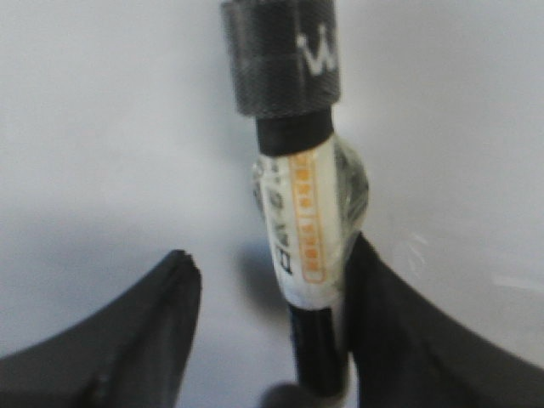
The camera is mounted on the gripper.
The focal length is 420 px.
Question: Depth estimate for point 527,180, please. Roughly is fine.
Answer: 10 cm

Question: I need to know if point 458,369 is closer than 10 cm to the camera.
Answer: Yes

Question: Which one is more distant from the lens: point 107,349 or point 473,169?
Answer: Point 473,169

